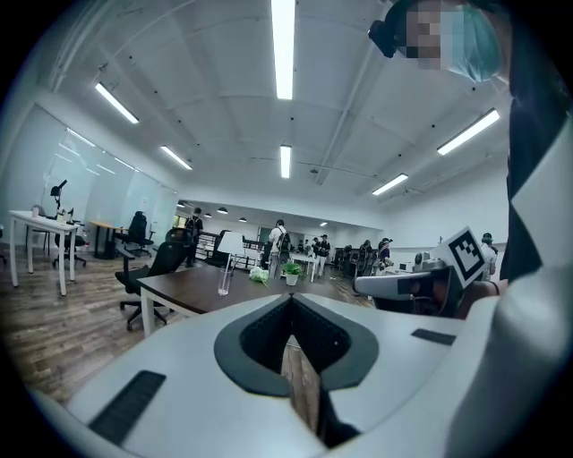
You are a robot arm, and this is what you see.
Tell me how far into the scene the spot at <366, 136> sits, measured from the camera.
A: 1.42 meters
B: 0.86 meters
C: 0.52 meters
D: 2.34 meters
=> D
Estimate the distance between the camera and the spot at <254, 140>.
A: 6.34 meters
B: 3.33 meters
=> B
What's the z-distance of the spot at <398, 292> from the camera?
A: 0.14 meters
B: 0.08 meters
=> A
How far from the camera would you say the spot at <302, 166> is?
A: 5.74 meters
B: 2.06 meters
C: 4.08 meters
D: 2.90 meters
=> C
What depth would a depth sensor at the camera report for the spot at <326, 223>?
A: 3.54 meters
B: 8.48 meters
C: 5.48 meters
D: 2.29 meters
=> C
